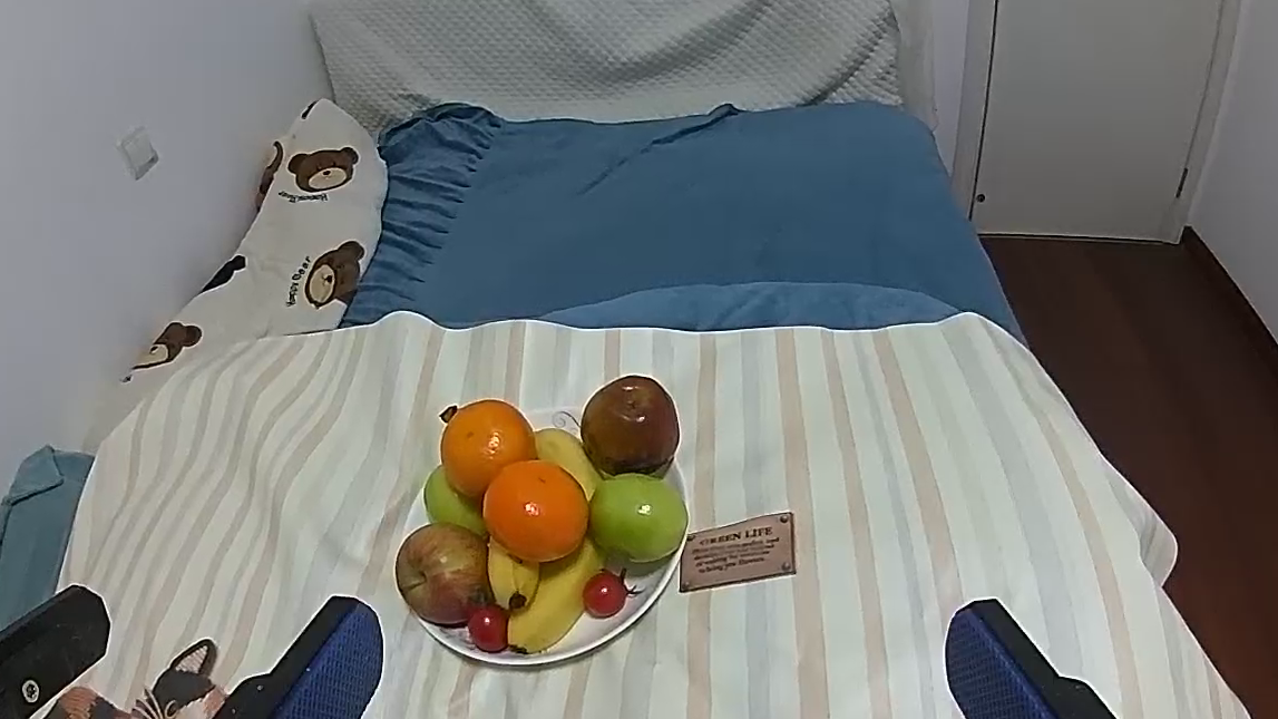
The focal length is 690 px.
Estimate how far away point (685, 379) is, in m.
0.53
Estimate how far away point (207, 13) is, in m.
1.06
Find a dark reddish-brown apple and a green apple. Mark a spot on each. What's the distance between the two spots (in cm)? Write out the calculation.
Dark reddish-brown apple: at (630, 427), depth ~ 42.7 cm
Green apple: at (639, 517), depth ~ 39.5 cm
Gap across the image ~ 5.2 cm
Depth gap = 42.7 - 39.5 = 3.2 cm
Total distance = sqrt(gap across the image**2 + depth gap**2) = sqrt(5.2**2 + 3.2**2) = 6.1 cm
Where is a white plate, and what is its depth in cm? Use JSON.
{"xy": [633, 618], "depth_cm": 39.0}
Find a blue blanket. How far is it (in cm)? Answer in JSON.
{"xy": [690, 219], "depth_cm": 123.1}
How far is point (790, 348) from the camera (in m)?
0.54
